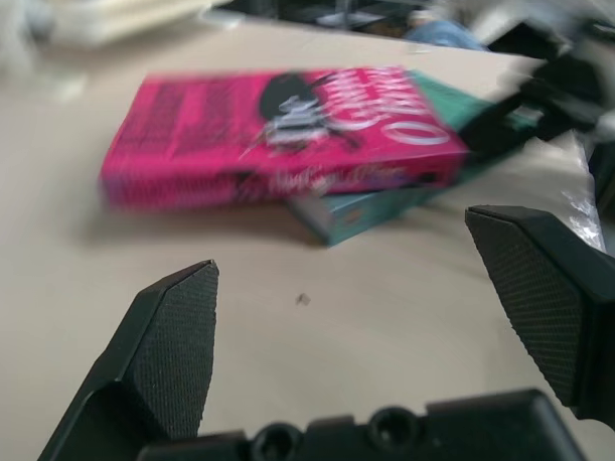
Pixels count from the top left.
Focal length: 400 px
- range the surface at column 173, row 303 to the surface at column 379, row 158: 19.7 centimeters.
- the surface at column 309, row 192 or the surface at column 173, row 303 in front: The surface at column 173, row 303.
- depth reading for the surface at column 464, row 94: 36.8 centimeters.
